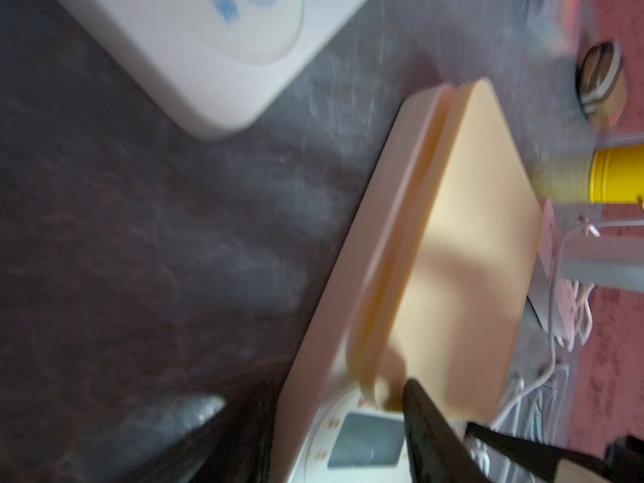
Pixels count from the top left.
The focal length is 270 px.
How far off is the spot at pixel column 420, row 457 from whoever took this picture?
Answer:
7.6 centimeters or so.
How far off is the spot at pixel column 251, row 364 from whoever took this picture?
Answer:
9.4 centimeters or so.
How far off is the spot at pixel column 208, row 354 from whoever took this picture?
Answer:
8.5 centimeters or so.
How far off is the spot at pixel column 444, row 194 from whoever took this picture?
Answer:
10.2 centimeters or so.
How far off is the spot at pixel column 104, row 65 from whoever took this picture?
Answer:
6.5 centimeters or so.
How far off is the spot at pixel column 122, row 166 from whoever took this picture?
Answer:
6.9 centimeters or so.
